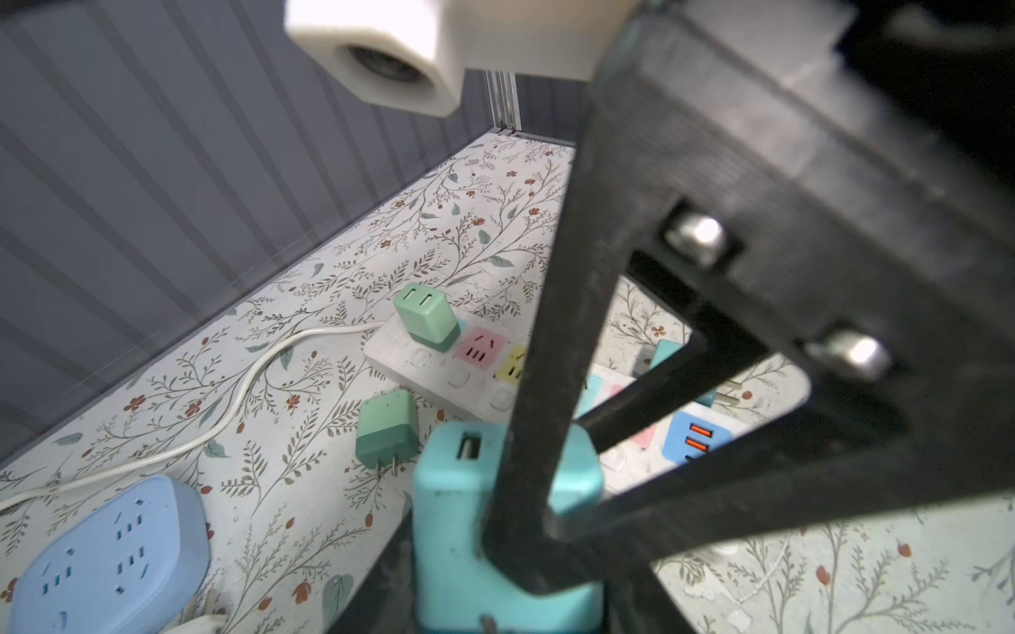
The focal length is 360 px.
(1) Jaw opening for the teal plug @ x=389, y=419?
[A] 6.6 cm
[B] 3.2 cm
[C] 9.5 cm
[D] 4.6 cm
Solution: D
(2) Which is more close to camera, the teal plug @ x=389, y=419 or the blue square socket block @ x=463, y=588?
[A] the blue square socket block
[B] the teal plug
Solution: A
